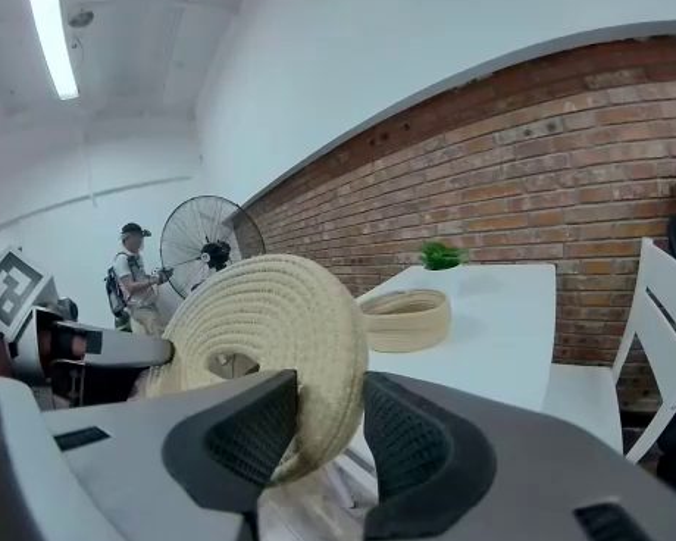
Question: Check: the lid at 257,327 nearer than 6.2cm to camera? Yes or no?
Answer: no

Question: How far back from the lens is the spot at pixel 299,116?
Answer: 109.4cm from the camera.

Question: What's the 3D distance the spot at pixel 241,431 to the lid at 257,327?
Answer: Close to 8.3cm.

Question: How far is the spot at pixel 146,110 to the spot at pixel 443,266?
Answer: Best guess: 367.9cm.

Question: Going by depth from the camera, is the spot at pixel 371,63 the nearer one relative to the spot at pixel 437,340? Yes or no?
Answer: no

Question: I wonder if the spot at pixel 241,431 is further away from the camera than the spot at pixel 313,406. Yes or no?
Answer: no

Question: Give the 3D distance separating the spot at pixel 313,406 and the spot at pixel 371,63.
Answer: Roughly 110.6cm.

